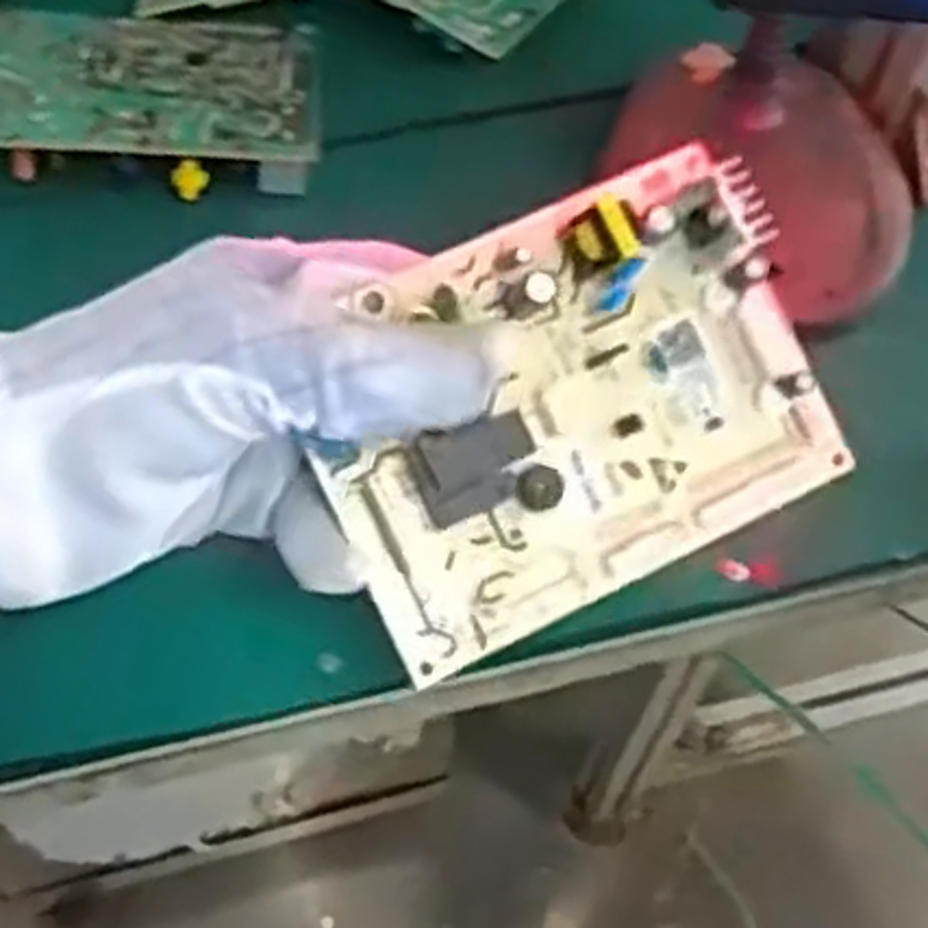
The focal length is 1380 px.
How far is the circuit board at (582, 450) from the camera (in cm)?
35.9
